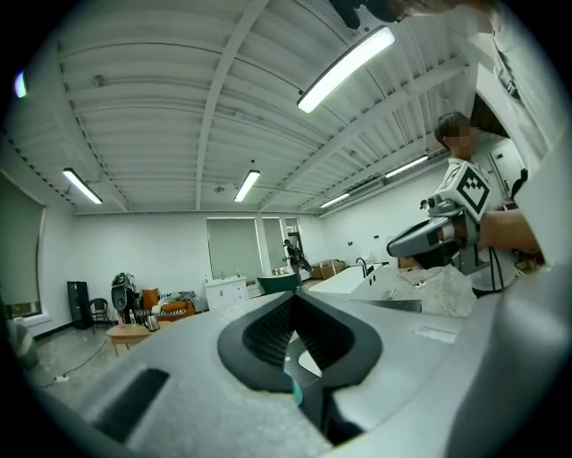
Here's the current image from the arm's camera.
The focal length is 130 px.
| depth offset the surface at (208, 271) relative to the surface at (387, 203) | -0.82 m. |
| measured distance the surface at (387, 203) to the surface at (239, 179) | 4.76 m. |
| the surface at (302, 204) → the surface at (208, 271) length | 3.95 m. |
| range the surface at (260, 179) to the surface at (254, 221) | 1.90 m. |
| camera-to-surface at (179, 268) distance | 2.81 m. |
